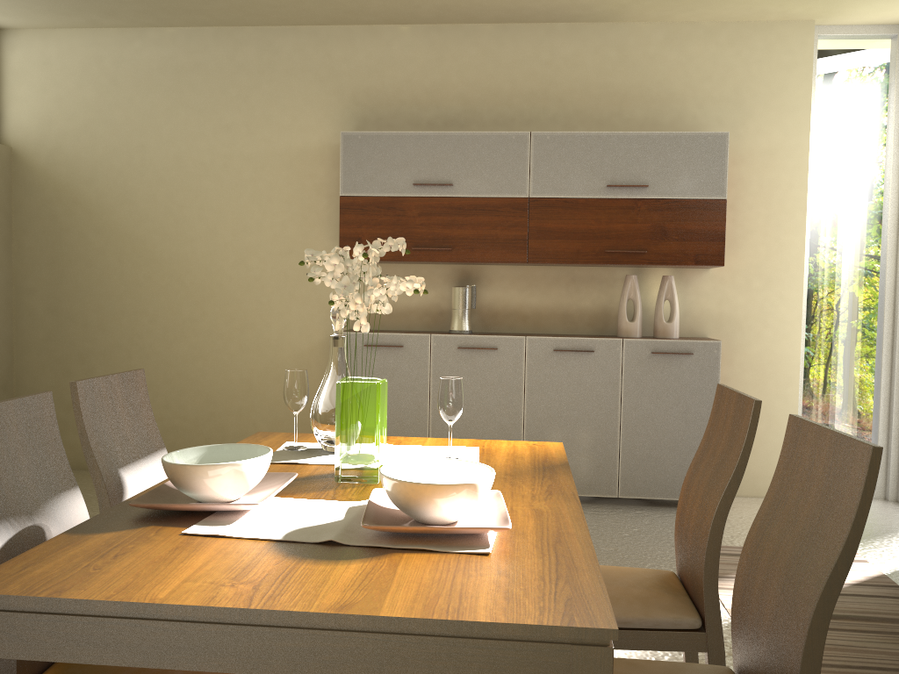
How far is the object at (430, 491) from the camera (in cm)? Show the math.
Endpoints: (381, 482), (493, 482)
Real size ≈ 22.5 cm
Apparent size = 493 - 381 = 112 px
Focal length ≈ 780 px
Distance from the camera = focal length × real size / apparent size = 780 × 22.5 / 112 = 156.7 cm
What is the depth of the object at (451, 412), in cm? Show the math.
Endpoints: (450, 376), (450, 447)
Real size ≈ 19.7 cm
Apparent size = 447 - 376 = 71 px
Distance from the camera = focal length × real size / apparent size = 780 × 19.7 / 71 = 216.4 cm
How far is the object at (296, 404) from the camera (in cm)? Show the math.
Endpoints: (296, 369), (295, 451)
Real size ≈ 23.9 cm
Apparent size = √((296 - 295)² + (451 - 369)²) = 82 px
Distance from the camera = focal length × real size / apparent size = 780 × 23.9 / 82 = 227.3 cm
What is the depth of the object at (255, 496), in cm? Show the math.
Endpoints: (128, 501), (285, 487)
Real size ≈ 34.6 cm
Apparent size = √((285 - 128)² + (501 - 487)²) = 158 px
Distance from the camera = focal length × real size / apparent size = 780 × 34.6 / 158 = 170.8 cm
